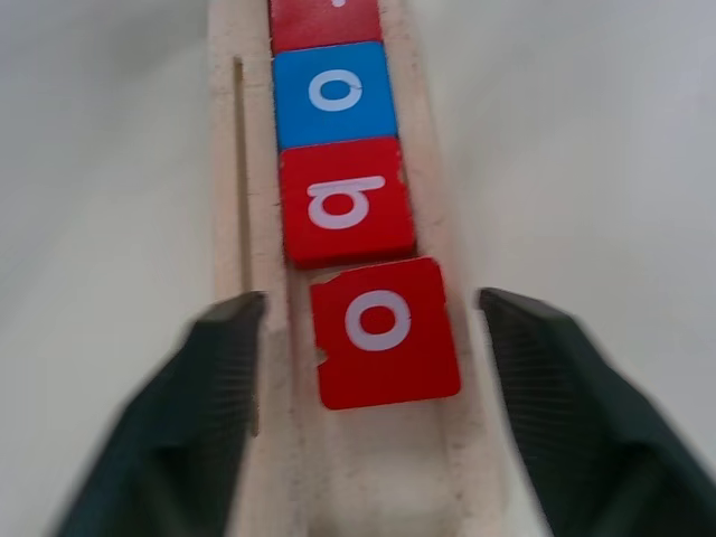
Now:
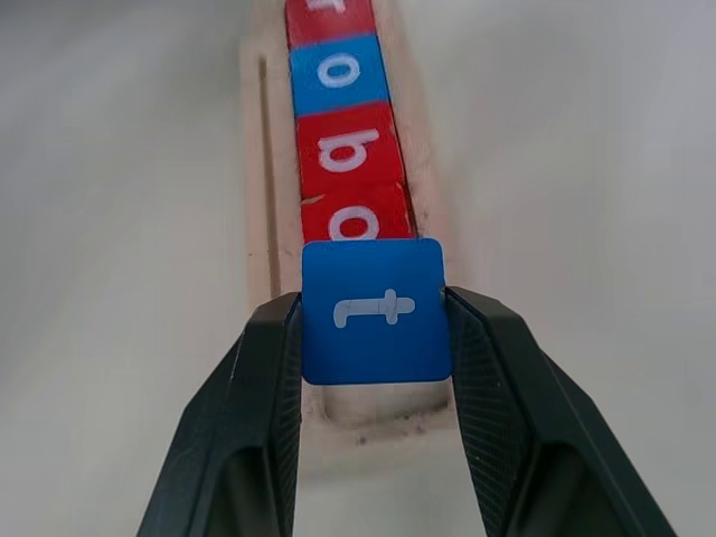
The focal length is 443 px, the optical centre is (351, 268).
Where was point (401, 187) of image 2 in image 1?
moved
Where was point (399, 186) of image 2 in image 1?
moved
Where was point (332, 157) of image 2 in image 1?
moved
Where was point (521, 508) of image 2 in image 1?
on the gripper
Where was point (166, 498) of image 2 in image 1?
on the gripper
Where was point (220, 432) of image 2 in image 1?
on the gripper
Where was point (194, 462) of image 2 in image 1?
on the gripper
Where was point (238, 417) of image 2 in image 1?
on the gripper
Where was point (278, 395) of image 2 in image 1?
on the gripper
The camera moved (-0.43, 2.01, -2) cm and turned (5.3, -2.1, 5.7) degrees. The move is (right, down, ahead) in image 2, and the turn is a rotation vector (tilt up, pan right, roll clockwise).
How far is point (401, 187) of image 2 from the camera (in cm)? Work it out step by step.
In image 1: it moved, so can't triangulate
Depth ~ 13.1 cm
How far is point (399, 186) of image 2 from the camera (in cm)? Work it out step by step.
In image 1: it moved, so can't triangulate
Depth ~ 13.1 cm
